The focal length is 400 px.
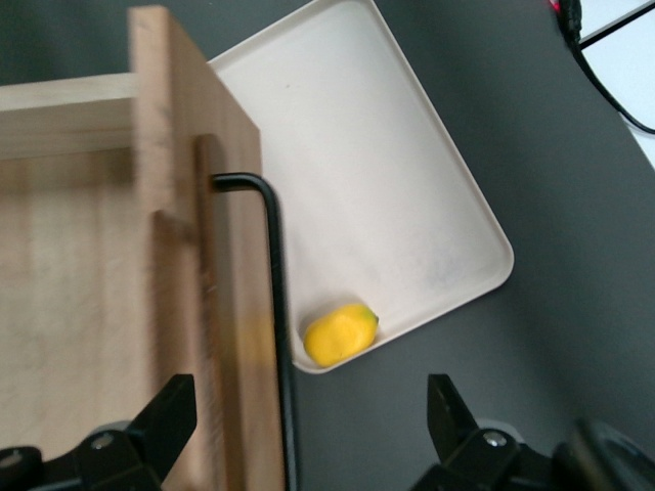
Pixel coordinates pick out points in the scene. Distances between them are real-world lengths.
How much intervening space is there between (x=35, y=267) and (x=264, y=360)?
6.78 inches

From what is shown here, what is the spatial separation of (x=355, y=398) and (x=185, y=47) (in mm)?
376

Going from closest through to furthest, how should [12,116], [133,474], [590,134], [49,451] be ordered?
[133,474] → [12,116] → [49,451] → [590,134]

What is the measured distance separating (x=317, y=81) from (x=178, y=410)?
0.412 meters

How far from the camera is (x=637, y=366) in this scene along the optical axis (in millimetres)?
405

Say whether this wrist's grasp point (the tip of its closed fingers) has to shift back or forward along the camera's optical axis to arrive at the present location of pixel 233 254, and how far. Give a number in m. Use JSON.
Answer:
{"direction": "forward", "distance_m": 0.077}

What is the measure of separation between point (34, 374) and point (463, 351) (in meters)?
0.381

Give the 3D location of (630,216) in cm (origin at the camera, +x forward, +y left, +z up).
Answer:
(41.1, -31.4, 3.1)

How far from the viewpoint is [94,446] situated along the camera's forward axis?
0.095 m

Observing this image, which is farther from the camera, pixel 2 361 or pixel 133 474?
pixel 2 361

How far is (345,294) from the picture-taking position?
443 millimetres

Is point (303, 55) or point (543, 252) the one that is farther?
point (303, 55)

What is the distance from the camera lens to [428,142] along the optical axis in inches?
17.26

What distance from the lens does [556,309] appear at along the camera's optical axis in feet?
1.366

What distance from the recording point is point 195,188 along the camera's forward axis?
19.2 centimetres

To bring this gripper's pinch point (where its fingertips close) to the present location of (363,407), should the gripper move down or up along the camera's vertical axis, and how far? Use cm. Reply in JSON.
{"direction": "down", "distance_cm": 12.7}

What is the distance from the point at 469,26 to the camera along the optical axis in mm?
438

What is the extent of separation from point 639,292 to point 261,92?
1.534 feet

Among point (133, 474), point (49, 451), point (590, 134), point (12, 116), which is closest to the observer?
point (133, 474)

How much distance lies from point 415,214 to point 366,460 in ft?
0.916

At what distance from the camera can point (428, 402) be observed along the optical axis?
0.448 feet

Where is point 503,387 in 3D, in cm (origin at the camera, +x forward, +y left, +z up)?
(42.0, -18.3, -15.2)

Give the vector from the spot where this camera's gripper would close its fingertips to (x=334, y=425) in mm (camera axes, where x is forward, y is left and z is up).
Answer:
(286, -12, -148)

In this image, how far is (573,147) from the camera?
0.420 metres

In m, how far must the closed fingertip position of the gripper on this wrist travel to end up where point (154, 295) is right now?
0.073

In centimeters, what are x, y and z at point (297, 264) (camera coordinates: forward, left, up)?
(45.1, 4.0, -2.1)

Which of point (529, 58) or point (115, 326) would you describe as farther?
point (529, 58)
